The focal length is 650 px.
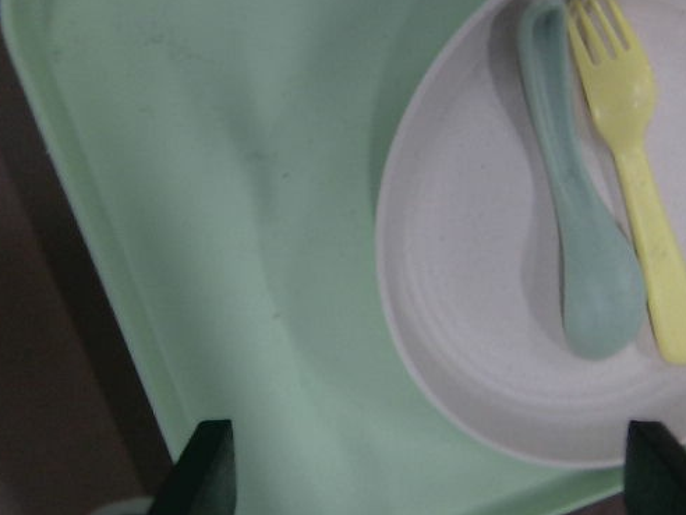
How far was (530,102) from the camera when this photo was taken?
0.227 metres

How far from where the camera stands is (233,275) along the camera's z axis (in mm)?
224

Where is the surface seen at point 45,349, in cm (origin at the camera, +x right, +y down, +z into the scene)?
(-9.6, 3.0, 21.7)

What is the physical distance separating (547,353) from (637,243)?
5.7 centimetres

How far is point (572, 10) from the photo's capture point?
0.217m

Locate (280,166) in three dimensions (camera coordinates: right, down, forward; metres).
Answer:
(-0.021, -0.030, 0.217)

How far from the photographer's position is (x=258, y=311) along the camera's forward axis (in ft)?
0.754

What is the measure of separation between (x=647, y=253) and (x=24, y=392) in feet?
0.757

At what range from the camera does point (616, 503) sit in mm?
304

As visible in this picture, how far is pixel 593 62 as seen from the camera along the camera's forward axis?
0.220 m

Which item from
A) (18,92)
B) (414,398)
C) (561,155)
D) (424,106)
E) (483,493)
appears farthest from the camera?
(483,493)

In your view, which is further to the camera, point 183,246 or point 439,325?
point 439,325

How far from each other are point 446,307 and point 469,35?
0.099m

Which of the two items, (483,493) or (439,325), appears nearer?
(439,325)

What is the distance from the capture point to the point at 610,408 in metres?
0.281

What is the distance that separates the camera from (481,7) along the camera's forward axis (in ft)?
0.663

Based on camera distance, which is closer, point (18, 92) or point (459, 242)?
point (18, 92)

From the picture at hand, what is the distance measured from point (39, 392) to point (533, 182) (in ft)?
0.614

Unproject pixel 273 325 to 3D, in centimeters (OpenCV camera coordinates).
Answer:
(-2.4, 2.4, 23.3)

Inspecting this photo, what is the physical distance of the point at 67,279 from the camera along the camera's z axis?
0.695ft

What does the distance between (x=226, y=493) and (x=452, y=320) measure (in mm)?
137

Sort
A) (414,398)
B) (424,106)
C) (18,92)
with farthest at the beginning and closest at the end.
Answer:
(414,398), (424,106), (18,92)

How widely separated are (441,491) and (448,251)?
0.104 metres
